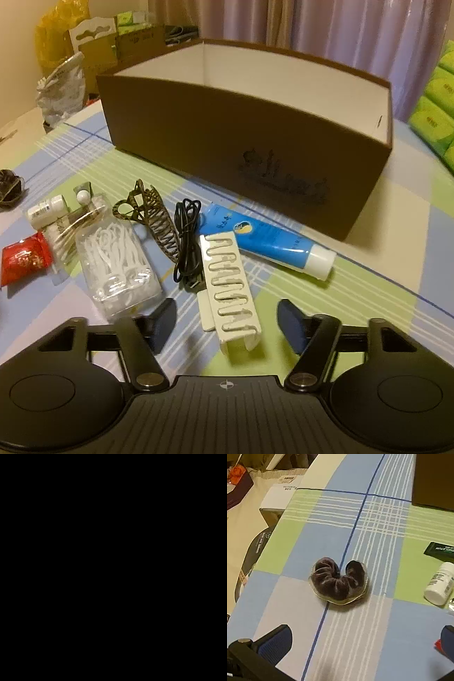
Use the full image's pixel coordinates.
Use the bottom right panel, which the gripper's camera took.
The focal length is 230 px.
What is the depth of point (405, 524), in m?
0.329
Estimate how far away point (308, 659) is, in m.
0.230
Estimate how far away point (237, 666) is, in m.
0.078
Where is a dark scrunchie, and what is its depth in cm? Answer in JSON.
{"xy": [339, 580], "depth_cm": 23.8}
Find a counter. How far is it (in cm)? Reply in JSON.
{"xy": [359, 524], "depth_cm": 33.1}
